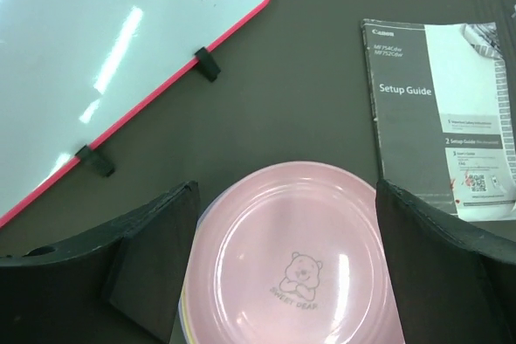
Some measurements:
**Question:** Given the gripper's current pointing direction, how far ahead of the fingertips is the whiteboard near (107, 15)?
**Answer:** 7.5in.

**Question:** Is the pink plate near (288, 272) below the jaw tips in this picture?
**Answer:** Yes.

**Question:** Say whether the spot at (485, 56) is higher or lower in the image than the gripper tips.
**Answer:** Higher.

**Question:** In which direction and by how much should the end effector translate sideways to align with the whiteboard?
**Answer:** 6.1in to the left.

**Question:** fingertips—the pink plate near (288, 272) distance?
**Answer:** 7.0in.

